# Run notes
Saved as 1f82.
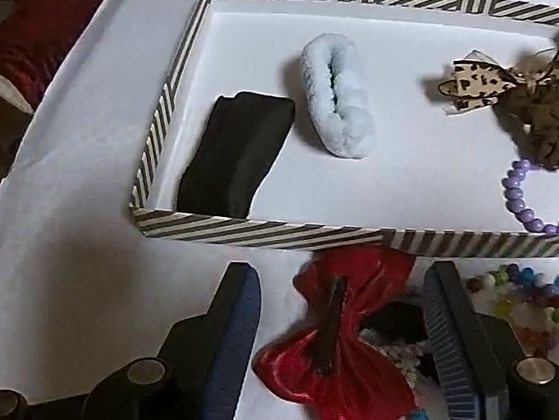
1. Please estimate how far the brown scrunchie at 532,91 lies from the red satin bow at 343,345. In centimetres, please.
24.1
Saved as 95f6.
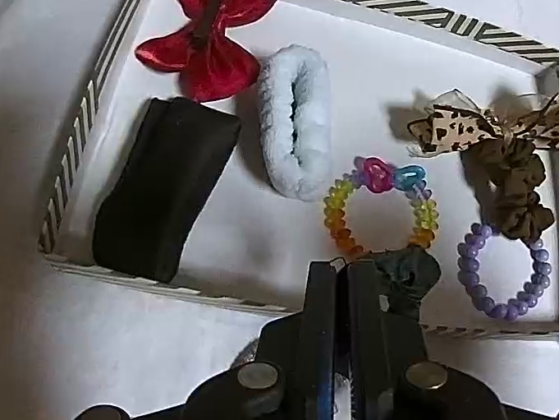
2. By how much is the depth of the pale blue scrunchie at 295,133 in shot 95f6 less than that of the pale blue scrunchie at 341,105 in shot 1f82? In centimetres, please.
4.8
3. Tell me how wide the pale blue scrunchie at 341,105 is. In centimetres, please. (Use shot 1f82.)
4.0
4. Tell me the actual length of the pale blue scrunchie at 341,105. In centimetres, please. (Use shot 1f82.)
8.9
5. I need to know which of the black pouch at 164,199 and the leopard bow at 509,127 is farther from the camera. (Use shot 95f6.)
leopard bow
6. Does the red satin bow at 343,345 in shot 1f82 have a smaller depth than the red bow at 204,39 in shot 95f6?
Yep.
